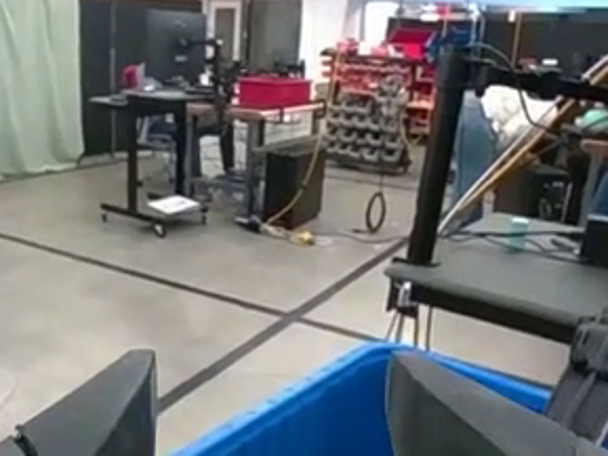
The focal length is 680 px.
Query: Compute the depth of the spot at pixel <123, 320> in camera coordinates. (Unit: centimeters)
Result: 331.2
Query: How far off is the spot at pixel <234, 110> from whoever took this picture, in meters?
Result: 4.818
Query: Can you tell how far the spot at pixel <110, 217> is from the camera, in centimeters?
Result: 498.4
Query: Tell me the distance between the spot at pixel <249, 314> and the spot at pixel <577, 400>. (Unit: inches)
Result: 122.7
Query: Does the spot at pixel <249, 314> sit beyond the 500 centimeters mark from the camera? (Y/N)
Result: N.
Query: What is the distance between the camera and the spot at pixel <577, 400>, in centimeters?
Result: 48.2
